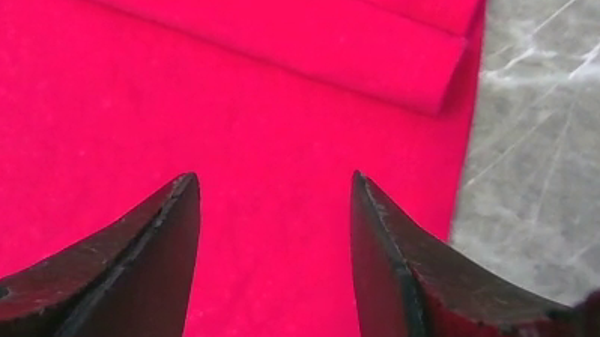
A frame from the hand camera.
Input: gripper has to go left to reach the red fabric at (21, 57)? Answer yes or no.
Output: yes
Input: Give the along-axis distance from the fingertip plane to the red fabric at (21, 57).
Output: ~12.7 centimetres
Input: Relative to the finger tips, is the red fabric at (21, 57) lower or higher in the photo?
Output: higher
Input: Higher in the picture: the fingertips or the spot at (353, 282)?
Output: the fingertips
